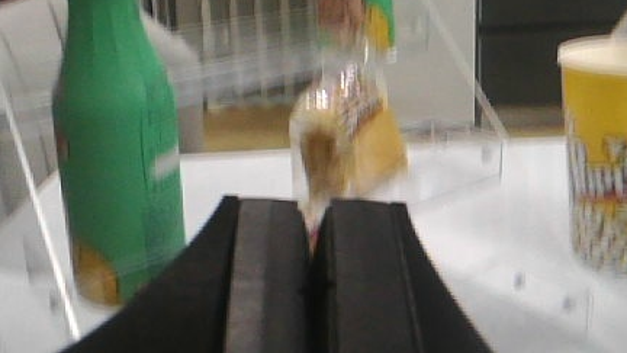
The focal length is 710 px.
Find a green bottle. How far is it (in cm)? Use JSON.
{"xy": [115, 116], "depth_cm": 37.0}
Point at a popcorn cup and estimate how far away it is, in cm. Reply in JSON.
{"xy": [619, 77], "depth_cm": 55.0}
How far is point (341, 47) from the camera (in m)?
0.554
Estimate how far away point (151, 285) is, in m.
0.087
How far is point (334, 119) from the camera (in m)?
0.475
